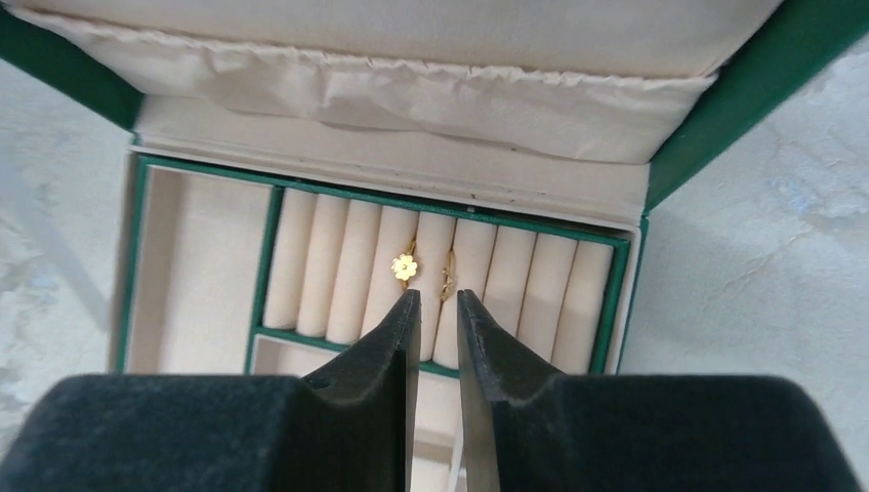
<question>Estimate how far from the lens the lid near (620, 87) is. (Unit: mm) No need to be exact. Write numbers in words.</question>
<answer>one hundred twenty-one millimetres</answer>
<question>Quick check: fingertips to the box near (547, 149), along the approach axis, how far in mm? No need to be exact. Write numbers in words.</question>
<answer>fifty millimetres</answer>
<question>Determine whether the gripper is lined up with the lid near (620, 87) to a tolerance of 40 millimetres.</question>
<answer>nope</answer>
<question>Before grasping the box near (547, 149), should you move the gripper right?</question>
<answer>yep</answer>
